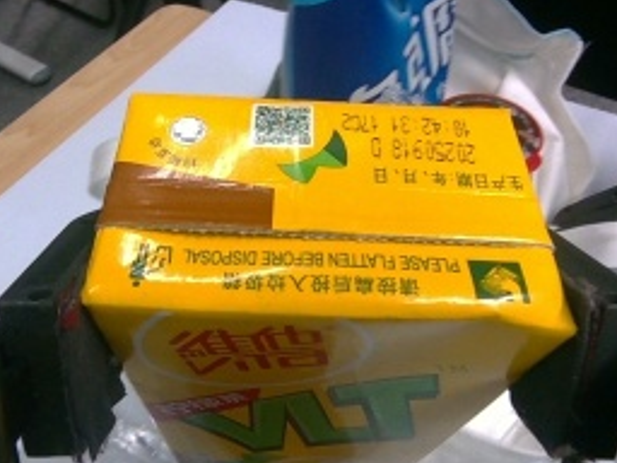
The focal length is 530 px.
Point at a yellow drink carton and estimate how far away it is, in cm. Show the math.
Pixel: (309, 297)
Endpoints: (85, 278), (565, 298)
Span in pixels = √((565 - 85)² + (298 - 278)²) = 480 px
Real span ≈ 6.6 cm
Depth = focal length × real span / span in pixels = 530 × 6.6 / 480 = 7.3 cm
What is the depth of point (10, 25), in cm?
166.0
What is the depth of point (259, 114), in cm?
8.7
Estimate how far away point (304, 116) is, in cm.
8.7
